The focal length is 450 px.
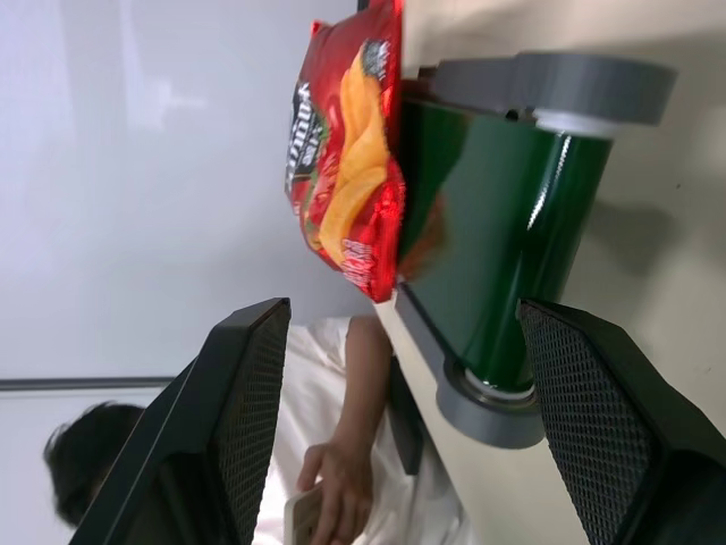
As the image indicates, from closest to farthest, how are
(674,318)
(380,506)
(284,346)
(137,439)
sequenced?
(137,439)
(284,346)
(674,318)
(380,506)

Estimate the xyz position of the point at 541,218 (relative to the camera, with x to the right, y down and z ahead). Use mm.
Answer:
(47, -15, 117)

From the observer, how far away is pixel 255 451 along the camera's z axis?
0.075m

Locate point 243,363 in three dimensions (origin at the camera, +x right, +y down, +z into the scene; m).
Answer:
(-0.019, 0.014, 0.072)

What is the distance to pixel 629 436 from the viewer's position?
0.210 ft

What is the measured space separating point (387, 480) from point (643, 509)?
640mm

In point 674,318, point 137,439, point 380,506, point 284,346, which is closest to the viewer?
point 137,439

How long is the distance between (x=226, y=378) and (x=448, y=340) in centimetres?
11.7

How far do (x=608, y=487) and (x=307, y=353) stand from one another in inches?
29.95

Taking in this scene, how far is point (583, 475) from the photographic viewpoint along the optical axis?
0.076 meters

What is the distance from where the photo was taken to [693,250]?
5.59 inches

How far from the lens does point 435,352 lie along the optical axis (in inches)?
6.88

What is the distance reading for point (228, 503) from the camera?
64 mm

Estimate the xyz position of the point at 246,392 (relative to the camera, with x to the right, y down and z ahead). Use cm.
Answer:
(-1.9, 1.9, 7.2)

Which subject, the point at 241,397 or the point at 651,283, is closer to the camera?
the point at 241,397

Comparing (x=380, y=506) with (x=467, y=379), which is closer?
(x=467, y=379)

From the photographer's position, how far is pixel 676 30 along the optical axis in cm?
15.1

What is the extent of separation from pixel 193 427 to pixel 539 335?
7.0cm

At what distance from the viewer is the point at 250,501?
0.073m

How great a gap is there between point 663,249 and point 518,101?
78 millimetres

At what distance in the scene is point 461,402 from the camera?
14.6 centimetres

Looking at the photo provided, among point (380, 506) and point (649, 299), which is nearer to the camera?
point (649, 299)

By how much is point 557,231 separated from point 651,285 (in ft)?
0.215
